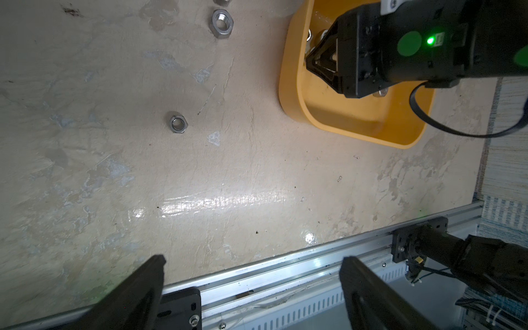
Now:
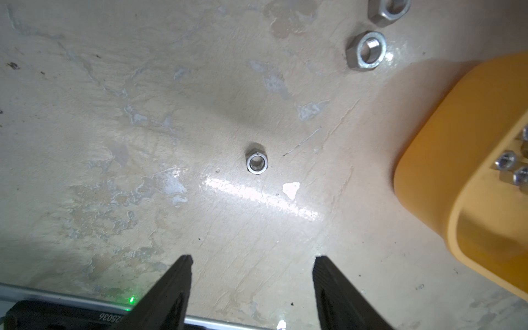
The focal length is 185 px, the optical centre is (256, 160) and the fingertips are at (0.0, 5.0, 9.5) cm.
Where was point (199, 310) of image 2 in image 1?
[183, 273]
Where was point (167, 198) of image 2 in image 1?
[115, 182]
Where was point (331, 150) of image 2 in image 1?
[231, 99]
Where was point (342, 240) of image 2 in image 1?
[270, 164]
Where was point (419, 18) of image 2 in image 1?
out of view
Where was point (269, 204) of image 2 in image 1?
[203, 156]
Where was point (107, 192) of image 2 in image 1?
[58, 197]
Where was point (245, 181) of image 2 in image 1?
[176, 144]
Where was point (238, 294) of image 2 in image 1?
[211, 243]
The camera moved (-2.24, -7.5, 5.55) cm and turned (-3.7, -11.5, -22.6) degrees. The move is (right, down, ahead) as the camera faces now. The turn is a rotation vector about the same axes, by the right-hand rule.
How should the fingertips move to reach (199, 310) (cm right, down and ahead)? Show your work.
In image 1: (183, 273)
Lens distortion: small
Corrected for the turn = (183, 273) rotated by (3.7, 11.5, 22.6) degrees = (193, 224)
Parallax in y = 224 - 310 = -86 px
Pixels from centre = 224 - 160 = 64 px
Depth = (focal length * move down - pixels from centre * move ahead) / parallax = (185 * (-7.5) - 64 * 5.55) / (-86) = (-1387.5 - 355.2) / (-86) = -1742.7 / (-86) = 20.3 cm
Right of the camera ~ -6.2 cm
Down from the camera ~ 15.5 cm
From the fingertips = (right, down, depth) - fingertips = (-6.2, 15.5, 20.3) - (0.0, 5.0, 9.5) = (-6.2, 10.5, 10.8) cm
Between the fingers? no
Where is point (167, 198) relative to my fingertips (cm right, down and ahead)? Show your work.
In image 1: (115, 182)
Lens distortion: small
Corrected for the turn = (115, 182) rotated by (3.7, 11.5, 22.6) degrees = (170, 126)
Parallax in y = 126 - 198 = -72 px
Pixels from centre = 126 - 160 = -34 px
Depth = (focal length * move down - pixels from centre * move ahead) / parallax = (185 * (-7.5) - (-34) * 5.55) / (-72) = (-1387.5 - (-188.7)) / (-72) = -1198.8 / (-72) = 16.6 cm
Right of the camera ~ -8.0 cm
Down from the camera ~ 3.2 cm
From the fingertips = (right, down, depth) - fingertips = (-8.0, 3.2, 16.6) - (0.0, 5.0, 9.5) = (-8.0, -1.8, 7.1) cm
Between the fingers? no
